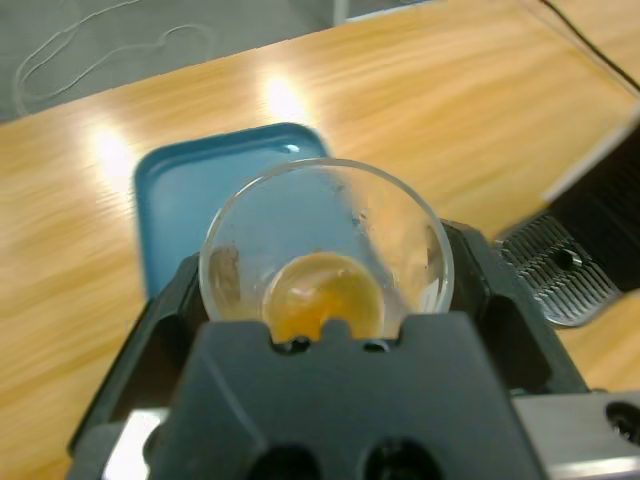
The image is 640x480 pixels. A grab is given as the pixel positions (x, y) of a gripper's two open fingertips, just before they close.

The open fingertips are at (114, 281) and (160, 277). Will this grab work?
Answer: No

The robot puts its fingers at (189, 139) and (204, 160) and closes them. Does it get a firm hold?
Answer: Yes

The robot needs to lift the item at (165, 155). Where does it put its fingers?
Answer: [[197, 128], [238, 165]]

